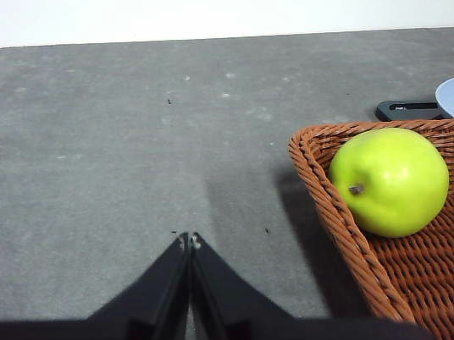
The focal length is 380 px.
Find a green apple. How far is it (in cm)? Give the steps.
Location: (389, 173)
Edge pixels: (364, 132), (422, 227)
Size in the image = √((422 − 364)² + (227 − 132)²) = 111 px
Actual size ≈ 7.1 cm
Depth = focal length × actual size ÷ size in the image = 380 × 7.1 ÷ 111 = 24.3 cm
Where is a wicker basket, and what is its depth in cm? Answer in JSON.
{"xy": [404, 275], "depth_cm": 24.7}
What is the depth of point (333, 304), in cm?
24.6
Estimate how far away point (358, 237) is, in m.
0.204
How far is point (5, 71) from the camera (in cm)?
62.2
